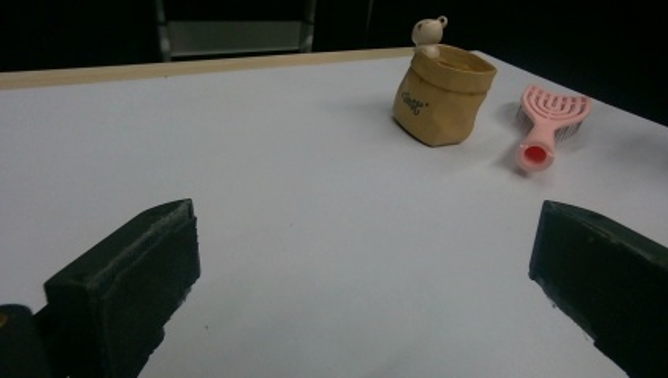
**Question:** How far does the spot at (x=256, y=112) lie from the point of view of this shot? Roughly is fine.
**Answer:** The range from the camera to the spot at (x=256, y=112) is 34 cm.

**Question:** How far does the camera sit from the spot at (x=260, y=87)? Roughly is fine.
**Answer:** In camera coordinates, the spot at (x=260, y=87) has a depth of 38 cm.

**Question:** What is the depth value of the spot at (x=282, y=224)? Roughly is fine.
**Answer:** From where the picture was taken, the spot at (x=282, y=224) is about 23 cm away.

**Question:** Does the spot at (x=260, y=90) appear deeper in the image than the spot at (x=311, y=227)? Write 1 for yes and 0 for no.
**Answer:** 1

